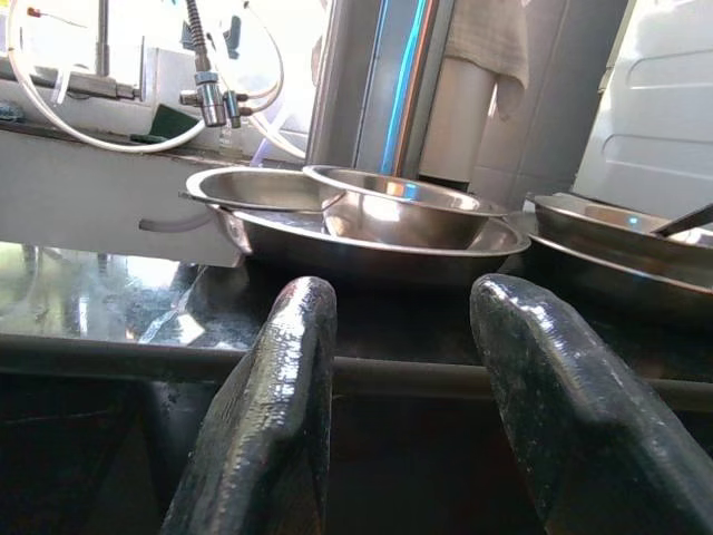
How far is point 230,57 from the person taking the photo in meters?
0.64

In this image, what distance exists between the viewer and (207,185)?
27.0 centimetres

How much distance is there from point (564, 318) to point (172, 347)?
5.26 inches

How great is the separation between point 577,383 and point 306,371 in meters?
0.04

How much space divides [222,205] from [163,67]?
488 mm

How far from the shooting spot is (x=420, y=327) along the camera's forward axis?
20.5 cm

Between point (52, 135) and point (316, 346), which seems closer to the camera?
point (316, 346)

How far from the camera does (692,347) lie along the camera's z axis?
0.786 ft

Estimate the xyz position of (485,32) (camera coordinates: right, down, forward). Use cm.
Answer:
(15.7, -27.2, 52.2)

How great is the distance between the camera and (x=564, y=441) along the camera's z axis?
63 millimetres

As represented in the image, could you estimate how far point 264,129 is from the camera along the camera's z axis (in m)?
0.55

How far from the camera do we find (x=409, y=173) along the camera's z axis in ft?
1.40

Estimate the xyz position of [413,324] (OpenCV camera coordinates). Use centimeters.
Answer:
(2.8, 2.9, 20.6)

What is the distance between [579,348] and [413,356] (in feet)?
0.39

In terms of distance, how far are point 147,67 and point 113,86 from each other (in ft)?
0.17

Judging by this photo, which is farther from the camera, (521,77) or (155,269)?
(521,77)

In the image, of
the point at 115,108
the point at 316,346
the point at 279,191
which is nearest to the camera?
the point at 316,346

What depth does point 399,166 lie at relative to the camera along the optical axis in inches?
16.53

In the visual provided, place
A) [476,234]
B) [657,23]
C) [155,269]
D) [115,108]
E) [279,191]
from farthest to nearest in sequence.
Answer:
[115,108]
[657,23]
[279,191]
[476,234]
[155,269]

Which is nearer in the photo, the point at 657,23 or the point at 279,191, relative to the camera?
the point at 279,191

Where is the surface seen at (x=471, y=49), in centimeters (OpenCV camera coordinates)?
(14.1, -25.2, 52.3)

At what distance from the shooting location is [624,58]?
54.6 cm

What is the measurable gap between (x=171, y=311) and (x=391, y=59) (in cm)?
30.8
